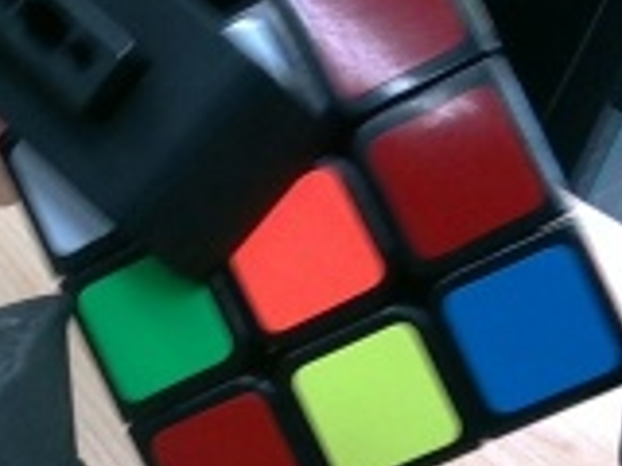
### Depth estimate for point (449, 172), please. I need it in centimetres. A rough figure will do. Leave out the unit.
8

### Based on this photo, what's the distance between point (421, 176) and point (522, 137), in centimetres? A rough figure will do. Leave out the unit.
1

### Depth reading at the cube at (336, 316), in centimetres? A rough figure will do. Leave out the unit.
8

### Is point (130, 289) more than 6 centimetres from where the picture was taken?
yes

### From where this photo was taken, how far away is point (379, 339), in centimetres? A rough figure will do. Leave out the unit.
8

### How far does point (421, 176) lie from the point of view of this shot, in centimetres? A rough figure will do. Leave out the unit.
8

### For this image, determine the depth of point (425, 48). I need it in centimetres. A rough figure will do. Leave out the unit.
8

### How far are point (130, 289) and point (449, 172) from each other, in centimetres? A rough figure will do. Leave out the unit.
3

